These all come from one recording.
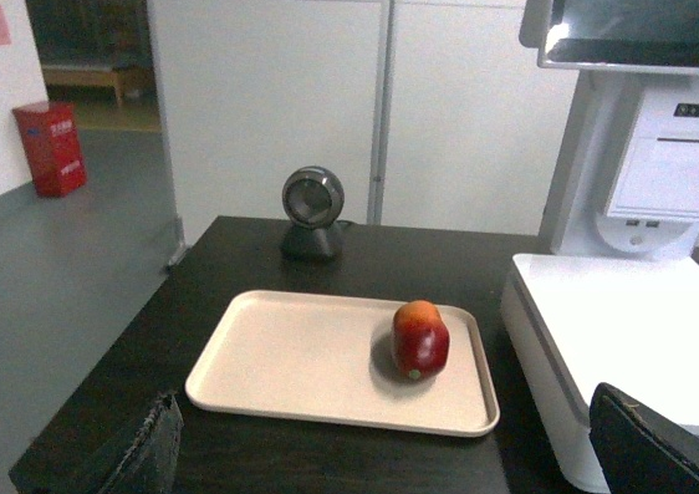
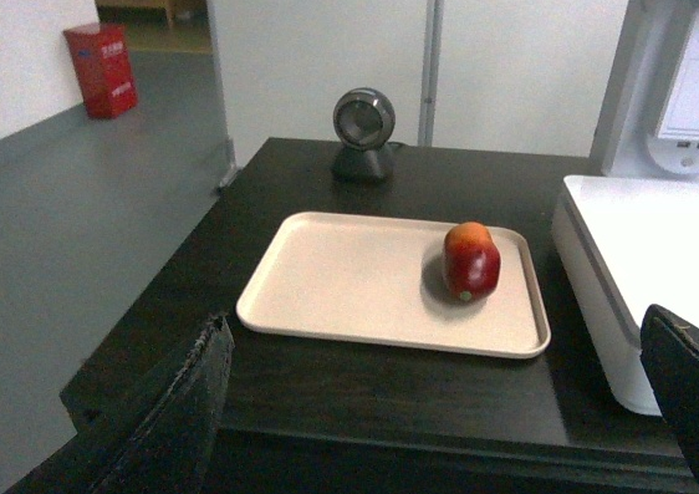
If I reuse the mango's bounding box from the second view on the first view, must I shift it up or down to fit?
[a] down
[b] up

a

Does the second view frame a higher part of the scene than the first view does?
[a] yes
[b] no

b

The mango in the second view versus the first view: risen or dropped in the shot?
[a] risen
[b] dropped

a

